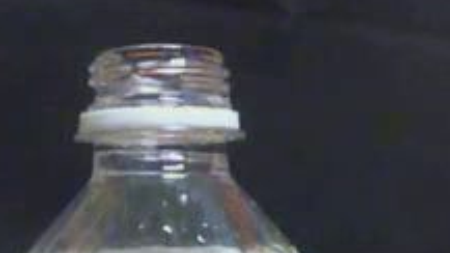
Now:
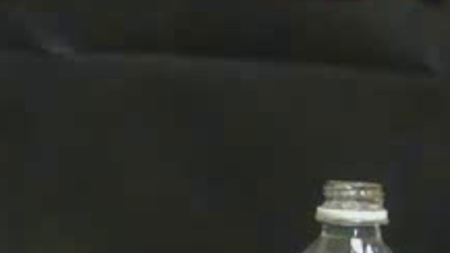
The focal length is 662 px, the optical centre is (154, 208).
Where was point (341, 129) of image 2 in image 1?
hidden
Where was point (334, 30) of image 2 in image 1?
out of view
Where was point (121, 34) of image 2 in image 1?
out of view
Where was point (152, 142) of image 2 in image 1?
out of view
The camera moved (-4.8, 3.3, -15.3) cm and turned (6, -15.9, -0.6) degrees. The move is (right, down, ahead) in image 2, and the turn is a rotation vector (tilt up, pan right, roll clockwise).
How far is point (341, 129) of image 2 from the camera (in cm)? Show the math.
In image 1: hidden, so can't triangulate
Depth by eye ≈ 58.3 cm
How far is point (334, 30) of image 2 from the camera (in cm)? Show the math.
In image 1: out of view, so can't triangulate
Depth by eye ≈ 56.4 cm
